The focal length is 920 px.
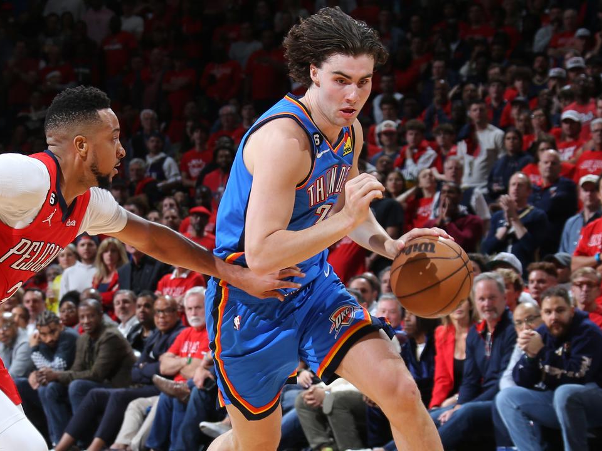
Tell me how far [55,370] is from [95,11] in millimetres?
10339

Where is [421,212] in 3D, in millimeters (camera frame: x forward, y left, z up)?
(9968, -1300, 139)

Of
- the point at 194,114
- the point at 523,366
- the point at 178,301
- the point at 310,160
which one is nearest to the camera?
the point at 310,160

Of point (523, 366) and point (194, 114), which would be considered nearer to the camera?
point (523, 366)

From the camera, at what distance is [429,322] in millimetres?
7432

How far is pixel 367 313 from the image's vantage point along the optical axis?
395cm

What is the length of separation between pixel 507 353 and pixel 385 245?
2895 millimetres

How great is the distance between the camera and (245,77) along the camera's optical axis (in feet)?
50.7

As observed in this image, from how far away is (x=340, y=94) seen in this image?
147 inches

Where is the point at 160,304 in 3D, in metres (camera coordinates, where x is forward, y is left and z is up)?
(8.71, 1.32, -0.75)

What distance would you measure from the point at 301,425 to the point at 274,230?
409 centimetres

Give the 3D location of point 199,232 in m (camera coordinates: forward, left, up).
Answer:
(10.52, 1.16, -0.08)

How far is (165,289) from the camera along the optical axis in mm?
10106

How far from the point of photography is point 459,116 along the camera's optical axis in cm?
1193

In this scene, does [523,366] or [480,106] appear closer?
[523,366]

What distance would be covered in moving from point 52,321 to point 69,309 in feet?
2.73

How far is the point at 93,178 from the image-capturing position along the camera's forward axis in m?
3.85

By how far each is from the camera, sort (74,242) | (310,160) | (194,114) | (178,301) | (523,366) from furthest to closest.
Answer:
(194,114), (74,242), (178,301), (523,366), (310,160)

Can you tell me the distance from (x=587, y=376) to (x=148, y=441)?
379 centimetres

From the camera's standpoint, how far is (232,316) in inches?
158

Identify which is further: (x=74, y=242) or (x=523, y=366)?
(x=74, y=242)

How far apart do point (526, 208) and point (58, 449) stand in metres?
4.98

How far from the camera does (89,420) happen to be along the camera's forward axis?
8.40 metres
